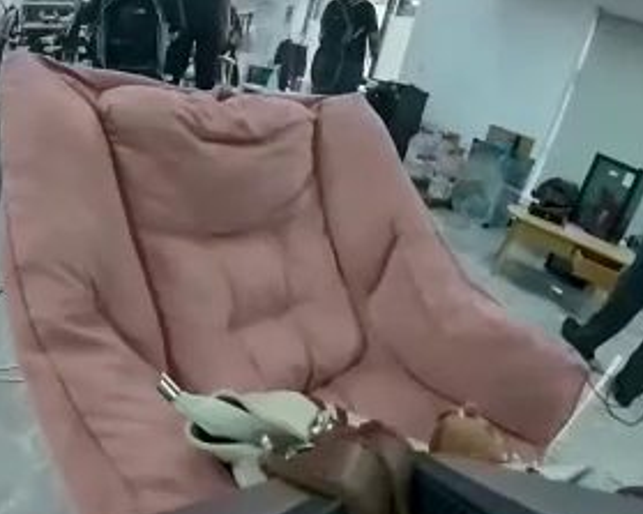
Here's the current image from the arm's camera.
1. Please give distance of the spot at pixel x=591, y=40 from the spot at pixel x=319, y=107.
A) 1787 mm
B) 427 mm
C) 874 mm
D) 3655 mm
D)
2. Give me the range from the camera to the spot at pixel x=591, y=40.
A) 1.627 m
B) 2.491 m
B)
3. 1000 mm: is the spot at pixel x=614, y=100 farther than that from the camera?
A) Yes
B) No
A)
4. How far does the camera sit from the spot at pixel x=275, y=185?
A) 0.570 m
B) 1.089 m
A)
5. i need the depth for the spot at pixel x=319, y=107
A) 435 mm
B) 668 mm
B)
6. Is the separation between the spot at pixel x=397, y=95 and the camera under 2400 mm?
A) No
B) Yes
A)
